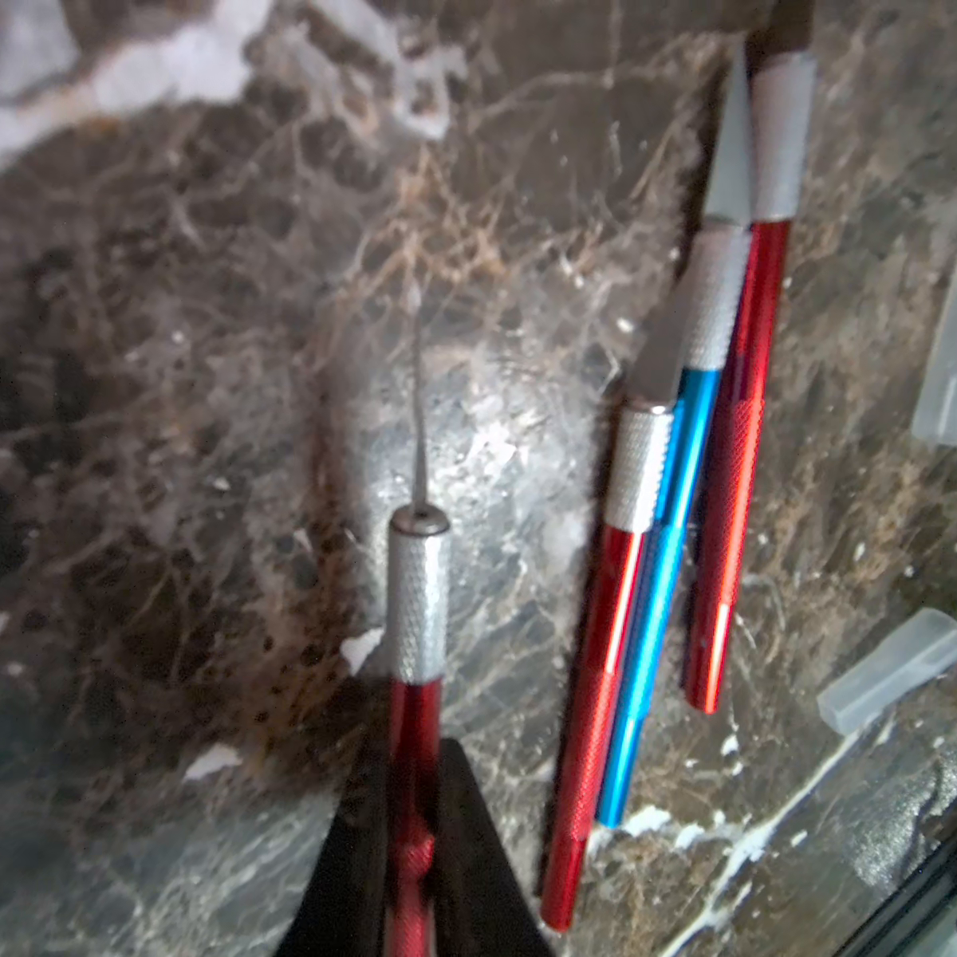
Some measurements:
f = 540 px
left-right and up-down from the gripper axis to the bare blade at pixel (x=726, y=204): 2 inches right, then 3 inches up.
